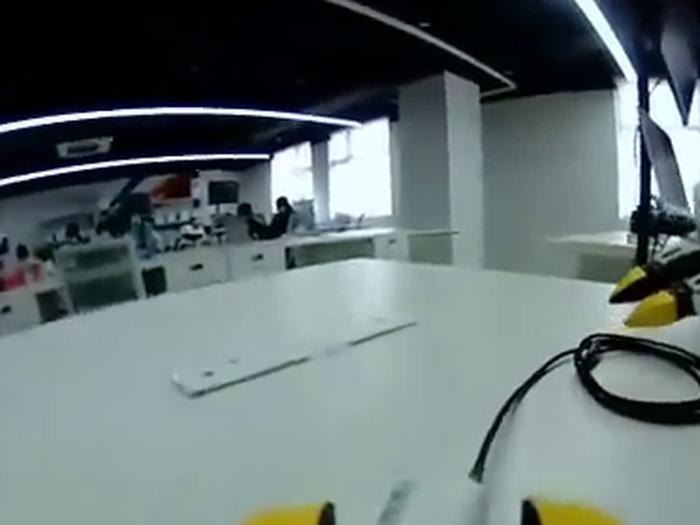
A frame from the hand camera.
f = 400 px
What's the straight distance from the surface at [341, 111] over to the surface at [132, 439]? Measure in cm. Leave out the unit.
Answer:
602.8
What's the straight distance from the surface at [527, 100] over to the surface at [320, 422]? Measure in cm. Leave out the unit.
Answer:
549.6
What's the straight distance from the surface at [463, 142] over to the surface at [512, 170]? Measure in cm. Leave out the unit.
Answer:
85.3
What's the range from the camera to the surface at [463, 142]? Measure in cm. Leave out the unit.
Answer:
459.6
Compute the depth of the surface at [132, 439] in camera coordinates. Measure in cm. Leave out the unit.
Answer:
24.2
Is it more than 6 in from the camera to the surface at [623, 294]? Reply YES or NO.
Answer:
YES
